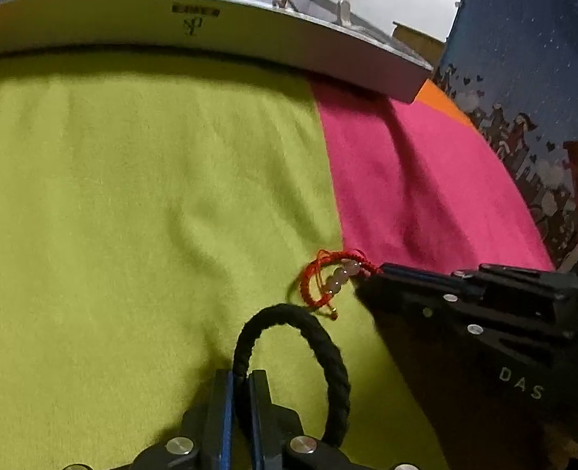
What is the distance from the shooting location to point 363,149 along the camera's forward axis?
0.199 m

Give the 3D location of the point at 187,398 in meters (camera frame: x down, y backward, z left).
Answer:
(0.056, -0.103, 0.035)

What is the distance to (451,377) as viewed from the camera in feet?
0.487

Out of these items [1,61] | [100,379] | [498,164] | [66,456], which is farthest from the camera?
[498,164]

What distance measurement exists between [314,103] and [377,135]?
0.046m

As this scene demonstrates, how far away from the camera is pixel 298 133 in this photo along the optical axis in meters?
0.180

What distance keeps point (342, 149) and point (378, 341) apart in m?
0.108

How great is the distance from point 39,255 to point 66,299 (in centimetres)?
2.0

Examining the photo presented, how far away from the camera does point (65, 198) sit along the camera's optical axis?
111mm

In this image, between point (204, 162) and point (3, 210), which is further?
point (204, 162)

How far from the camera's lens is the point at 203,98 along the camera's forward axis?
0.518 feet

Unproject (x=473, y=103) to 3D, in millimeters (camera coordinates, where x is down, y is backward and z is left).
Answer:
(-444, -916, -603)

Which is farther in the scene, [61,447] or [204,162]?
[204,162]

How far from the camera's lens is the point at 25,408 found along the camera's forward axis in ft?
0.221

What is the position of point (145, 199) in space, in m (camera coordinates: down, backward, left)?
(-0.016, -0.130, 0.059)

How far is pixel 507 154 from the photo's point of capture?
818 millimetres

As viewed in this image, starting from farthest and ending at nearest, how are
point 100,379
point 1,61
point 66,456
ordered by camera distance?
point 1,61
point 100,379
point 66,456

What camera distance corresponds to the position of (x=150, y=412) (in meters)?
0.093

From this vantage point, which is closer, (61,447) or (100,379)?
(61,447)

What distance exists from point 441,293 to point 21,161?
193 millimetres

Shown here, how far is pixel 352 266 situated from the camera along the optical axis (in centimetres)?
16.5

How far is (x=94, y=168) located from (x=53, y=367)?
8.2 centimetres

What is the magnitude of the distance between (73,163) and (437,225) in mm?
198
